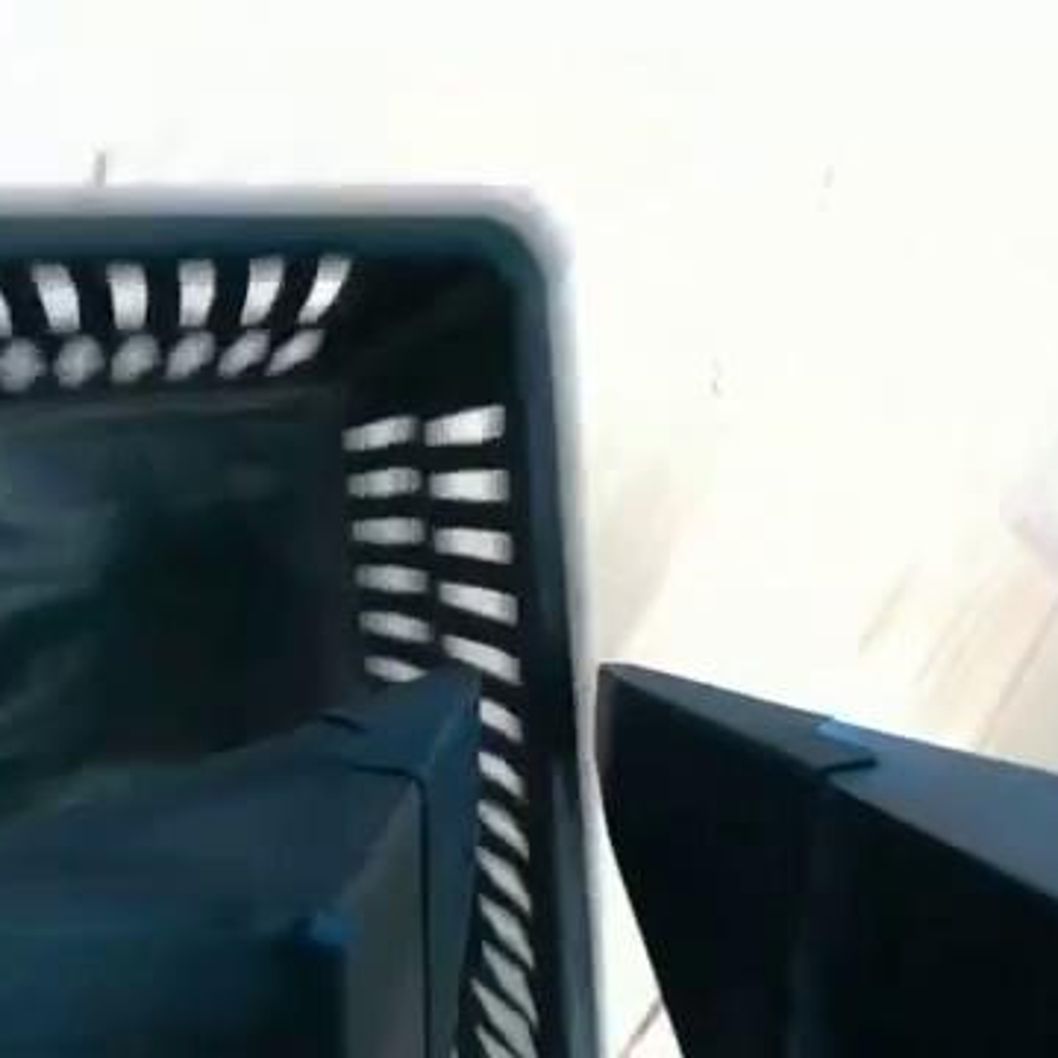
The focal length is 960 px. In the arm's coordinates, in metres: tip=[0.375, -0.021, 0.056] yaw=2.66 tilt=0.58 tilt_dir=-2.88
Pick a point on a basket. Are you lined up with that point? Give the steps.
Basket: at (242, 392)
Where the gripper would land: (531, 703)
Error right in the picture ≈ -0.023 m
Error up in the picture ≈ 0.041 m
Picture right, in the arm's axes = (cos(yaw), sin(yaw)) = (cos(2.66), sin(2.66)) = (-0.886, 0.463)
Picture up, in the arm's axes = (-sin(yaw), cos(yaw)) = (-0.463, -0.886)
Move = error right × picture right + error up × picture up = -0.023 × (-0.886, 0.463) + 0.041 × (-0.463, -0.886) = (0.001, -0.047) m
Target = tip + move = (0.375, -0.021) + (0.001, -0.047) = (0.376, -0.068) m
Length of the move = √(0.001² + (-0.047)²) = 0.047 m
Lined up (within 0.02 m)? 0.047 ≥ 0.02, so no
